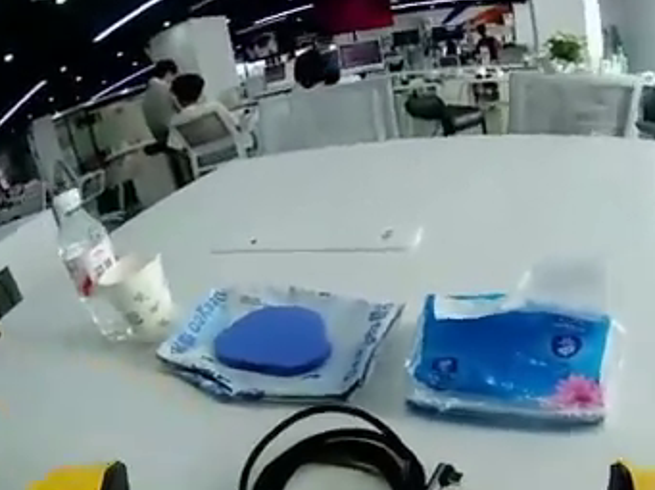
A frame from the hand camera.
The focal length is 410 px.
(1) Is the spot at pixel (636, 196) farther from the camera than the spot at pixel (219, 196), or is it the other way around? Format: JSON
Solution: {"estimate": "spot at pixel (219, 196)"}
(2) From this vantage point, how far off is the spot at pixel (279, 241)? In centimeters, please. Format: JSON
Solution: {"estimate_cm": 58.4}
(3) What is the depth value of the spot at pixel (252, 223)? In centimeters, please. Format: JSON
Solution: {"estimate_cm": 68.0}
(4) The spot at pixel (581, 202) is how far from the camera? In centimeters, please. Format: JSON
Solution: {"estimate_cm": 49.9}
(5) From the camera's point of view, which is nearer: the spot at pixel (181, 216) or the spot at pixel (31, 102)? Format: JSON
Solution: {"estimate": "spot at pixel (181, 216)"}
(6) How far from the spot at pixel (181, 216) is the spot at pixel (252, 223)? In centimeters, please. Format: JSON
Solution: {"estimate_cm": 26.3}
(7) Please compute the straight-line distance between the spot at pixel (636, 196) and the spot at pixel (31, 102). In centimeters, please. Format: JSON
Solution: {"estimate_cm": 689.6}
